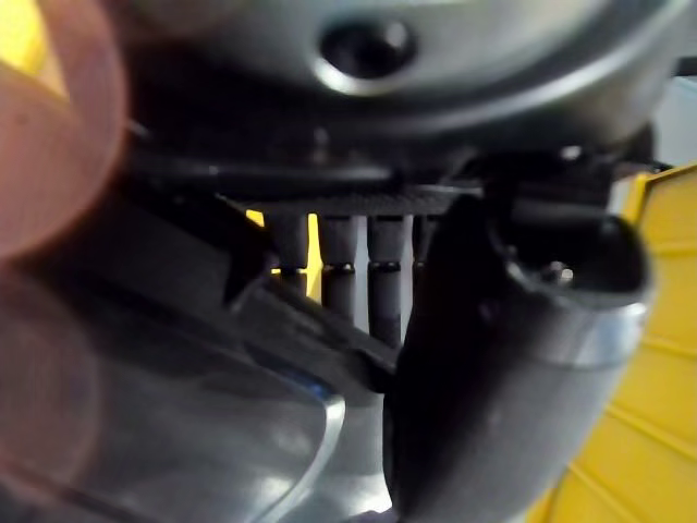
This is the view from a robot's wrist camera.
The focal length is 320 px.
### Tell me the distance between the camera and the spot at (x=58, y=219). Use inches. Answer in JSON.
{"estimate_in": 2.4}

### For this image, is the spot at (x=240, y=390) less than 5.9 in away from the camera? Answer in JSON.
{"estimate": true}

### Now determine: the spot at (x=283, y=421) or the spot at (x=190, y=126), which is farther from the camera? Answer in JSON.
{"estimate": "spot at (x=283, y=421)"}

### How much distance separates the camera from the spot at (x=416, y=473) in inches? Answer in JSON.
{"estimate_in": 2.8}

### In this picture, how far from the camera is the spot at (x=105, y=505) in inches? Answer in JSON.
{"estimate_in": 2.7}

